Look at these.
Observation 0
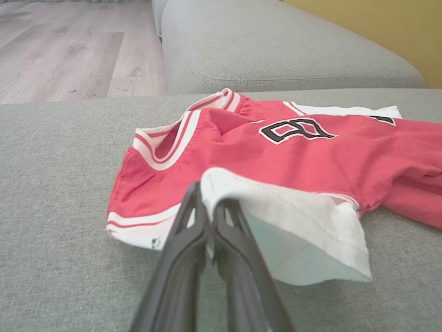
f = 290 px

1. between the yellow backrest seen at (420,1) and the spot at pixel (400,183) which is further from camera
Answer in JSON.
{"result": "yellow backrest seen at (420,1)"}
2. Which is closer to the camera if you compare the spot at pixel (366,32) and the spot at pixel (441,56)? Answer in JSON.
{"result": "spot at pixel (441,56)"}
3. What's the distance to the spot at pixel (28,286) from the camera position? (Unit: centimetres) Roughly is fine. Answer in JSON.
{"result_cm": 16}
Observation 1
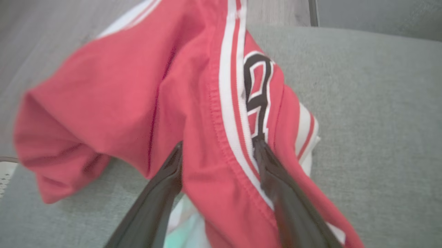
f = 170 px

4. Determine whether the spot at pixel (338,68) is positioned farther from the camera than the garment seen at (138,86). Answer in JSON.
{"result": true}
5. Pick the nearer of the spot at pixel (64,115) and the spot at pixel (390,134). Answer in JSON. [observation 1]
{"result": "spot at pixel (64,115)"}
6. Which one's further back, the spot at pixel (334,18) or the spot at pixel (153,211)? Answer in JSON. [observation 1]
{"result": "spot at pixel (334,18)"}
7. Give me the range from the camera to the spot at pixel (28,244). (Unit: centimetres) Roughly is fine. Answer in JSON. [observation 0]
{"result_cm": 18}
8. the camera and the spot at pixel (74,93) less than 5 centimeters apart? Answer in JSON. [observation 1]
{"result": false}
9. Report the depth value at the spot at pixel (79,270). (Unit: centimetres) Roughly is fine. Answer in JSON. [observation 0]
{"result_cm": 17}
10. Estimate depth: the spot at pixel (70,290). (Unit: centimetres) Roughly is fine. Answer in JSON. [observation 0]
{"result_cm": 16}
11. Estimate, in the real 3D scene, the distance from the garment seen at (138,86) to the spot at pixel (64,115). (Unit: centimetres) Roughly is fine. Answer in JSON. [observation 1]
{"result_cm": 4}
